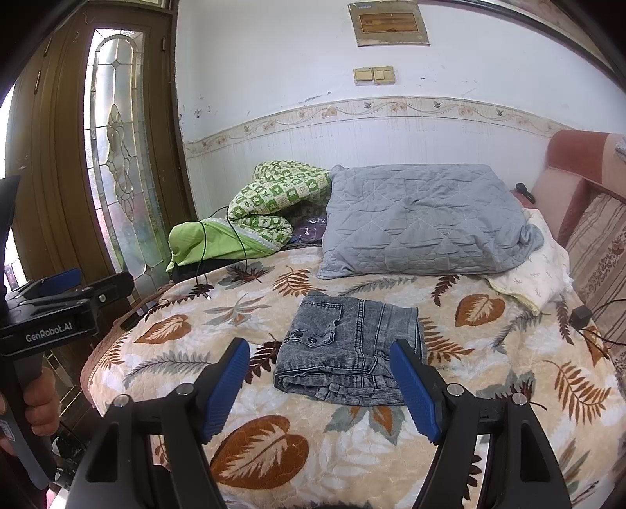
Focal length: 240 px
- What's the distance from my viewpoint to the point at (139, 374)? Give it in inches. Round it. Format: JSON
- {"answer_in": 15}
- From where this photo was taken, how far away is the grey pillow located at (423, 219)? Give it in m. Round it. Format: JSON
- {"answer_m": 0.59}
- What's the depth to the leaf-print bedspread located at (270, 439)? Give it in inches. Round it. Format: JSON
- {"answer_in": 11}
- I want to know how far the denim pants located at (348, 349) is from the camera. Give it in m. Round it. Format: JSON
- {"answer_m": 0.35}
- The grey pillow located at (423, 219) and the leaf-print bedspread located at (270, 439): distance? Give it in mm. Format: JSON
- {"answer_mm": 600}
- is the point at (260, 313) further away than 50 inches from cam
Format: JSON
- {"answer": false}
